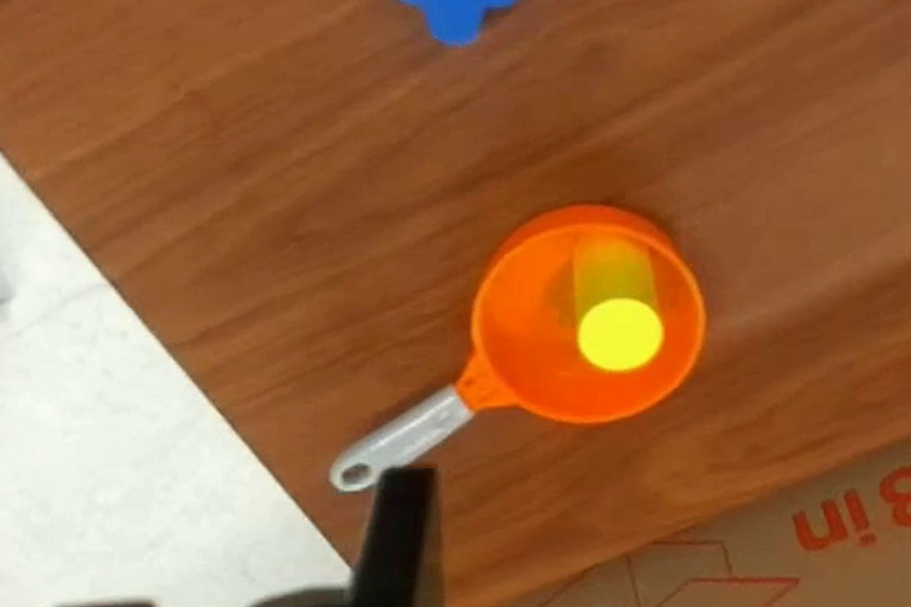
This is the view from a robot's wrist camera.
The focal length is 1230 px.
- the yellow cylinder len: 2 inches
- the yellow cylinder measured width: 1 inch
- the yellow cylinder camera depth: 18 inches
